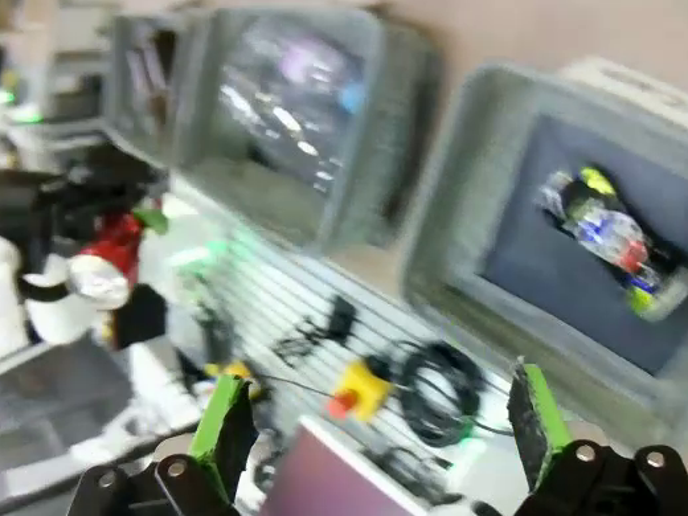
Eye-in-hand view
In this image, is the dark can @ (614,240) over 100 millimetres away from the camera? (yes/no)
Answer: yes
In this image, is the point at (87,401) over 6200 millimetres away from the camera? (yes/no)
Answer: no
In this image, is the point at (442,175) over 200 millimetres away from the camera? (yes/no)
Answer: yes
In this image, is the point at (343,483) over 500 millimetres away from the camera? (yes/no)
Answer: yes
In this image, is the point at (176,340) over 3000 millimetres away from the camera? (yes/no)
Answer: no
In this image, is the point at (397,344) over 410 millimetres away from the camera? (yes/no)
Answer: yes
